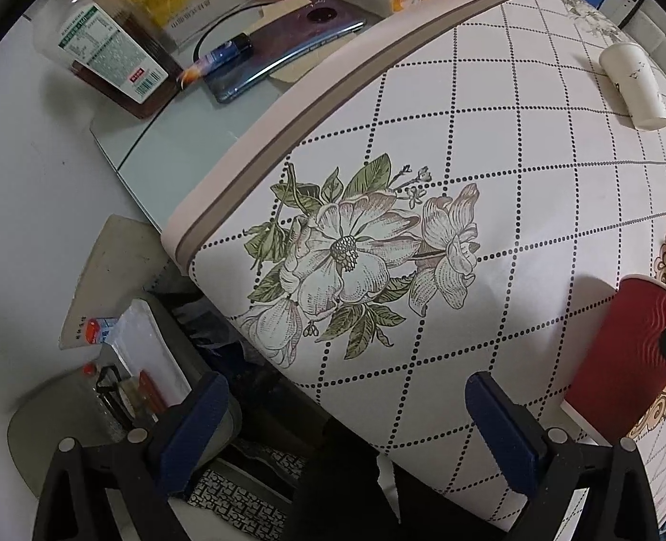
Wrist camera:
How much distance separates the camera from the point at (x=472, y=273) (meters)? 0.175 m
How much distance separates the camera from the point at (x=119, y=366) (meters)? 0.526 m
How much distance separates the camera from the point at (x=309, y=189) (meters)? 0.196 m
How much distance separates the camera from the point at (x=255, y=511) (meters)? 0.450 m
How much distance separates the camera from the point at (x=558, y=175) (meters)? 0.168 m
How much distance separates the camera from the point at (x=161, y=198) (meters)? 0.219 m
